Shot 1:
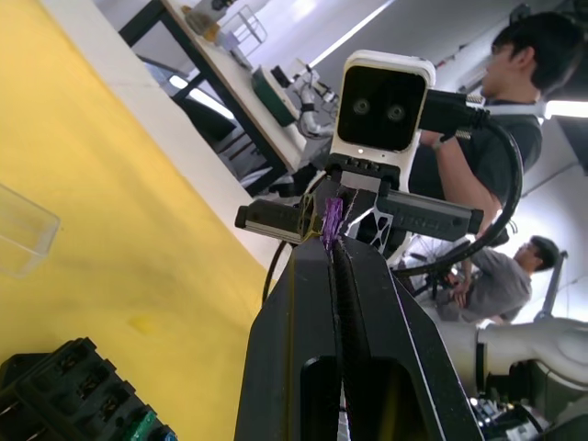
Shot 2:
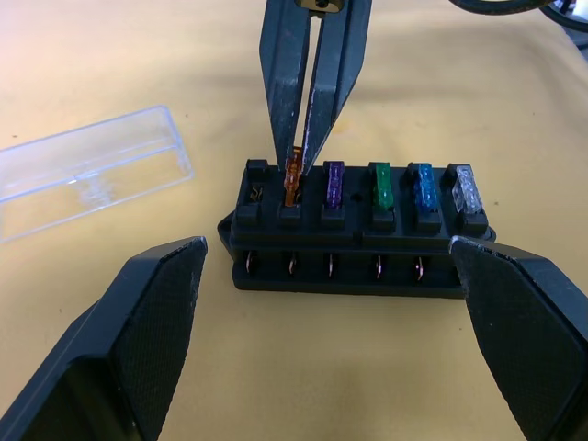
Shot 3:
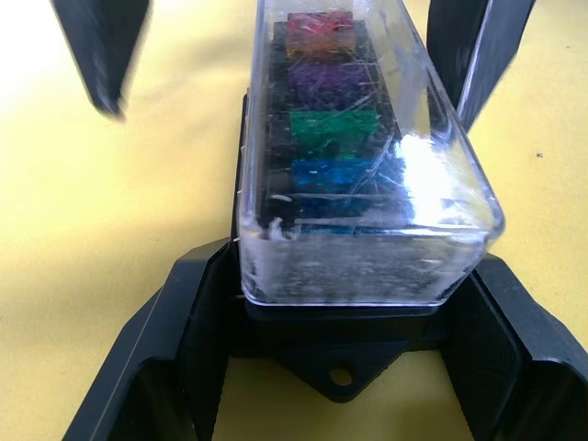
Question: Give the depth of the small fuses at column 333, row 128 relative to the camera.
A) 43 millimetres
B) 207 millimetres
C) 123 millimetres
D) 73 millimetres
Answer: D)

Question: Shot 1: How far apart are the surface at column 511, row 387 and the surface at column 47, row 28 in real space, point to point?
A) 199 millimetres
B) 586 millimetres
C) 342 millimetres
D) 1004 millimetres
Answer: B)

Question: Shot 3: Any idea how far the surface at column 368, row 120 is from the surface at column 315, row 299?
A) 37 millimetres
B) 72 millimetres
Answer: A)

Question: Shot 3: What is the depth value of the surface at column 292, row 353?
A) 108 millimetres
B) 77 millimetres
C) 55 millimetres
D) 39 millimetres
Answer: B)

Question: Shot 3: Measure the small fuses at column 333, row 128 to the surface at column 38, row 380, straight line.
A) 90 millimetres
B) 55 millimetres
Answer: A)

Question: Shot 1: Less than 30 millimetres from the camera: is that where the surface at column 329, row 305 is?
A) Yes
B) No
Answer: B)

